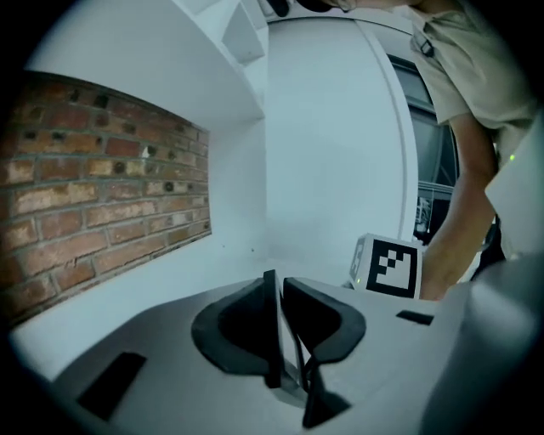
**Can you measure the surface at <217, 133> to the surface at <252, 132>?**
15.3 cm

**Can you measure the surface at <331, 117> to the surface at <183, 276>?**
79.2 cm

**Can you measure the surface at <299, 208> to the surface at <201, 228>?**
44.4 cm

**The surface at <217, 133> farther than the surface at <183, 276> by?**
10.2 cm

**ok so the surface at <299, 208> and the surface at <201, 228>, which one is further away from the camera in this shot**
The surface at <201, 228>

